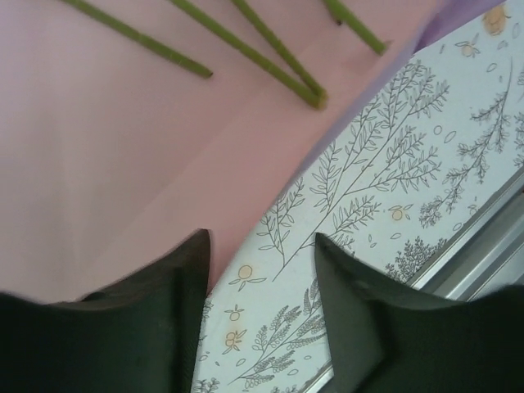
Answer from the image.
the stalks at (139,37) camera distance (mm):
159
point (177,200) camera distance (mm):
173
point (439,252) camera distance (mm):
225
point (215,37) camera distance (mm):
169
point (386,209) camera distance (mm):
209
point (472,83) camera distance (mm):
214
